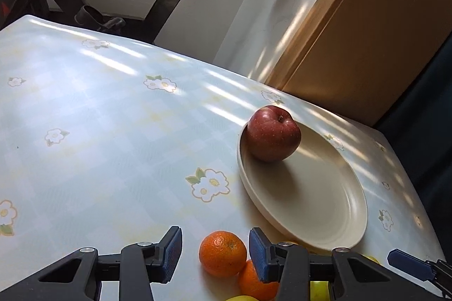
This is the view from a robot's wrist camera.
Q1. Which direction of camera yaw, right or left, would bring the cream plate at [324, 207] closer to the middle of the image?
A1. right

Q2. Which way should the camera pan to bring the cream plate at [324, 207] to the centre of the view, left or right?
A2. right

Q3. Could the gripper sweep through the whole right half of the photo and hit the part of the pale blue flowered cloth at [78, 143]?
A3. no

